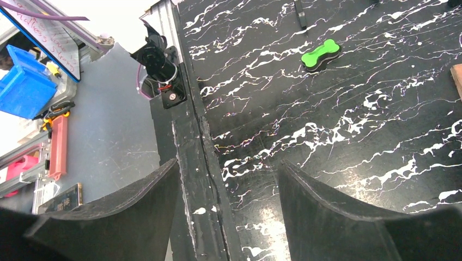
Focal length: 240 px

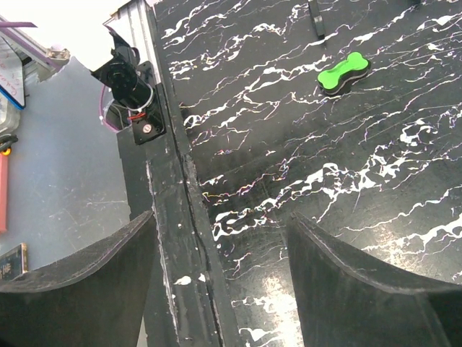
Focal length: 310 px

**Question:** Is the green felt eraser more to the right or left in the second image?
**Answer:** right

